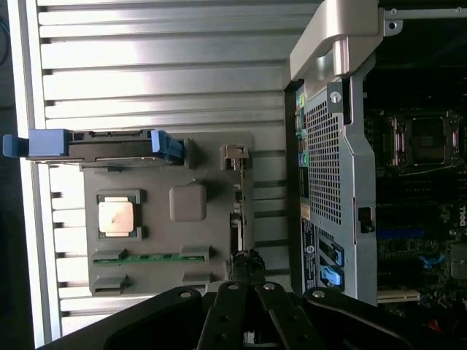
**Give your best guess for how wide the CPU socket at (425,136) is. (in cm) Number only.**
8.6

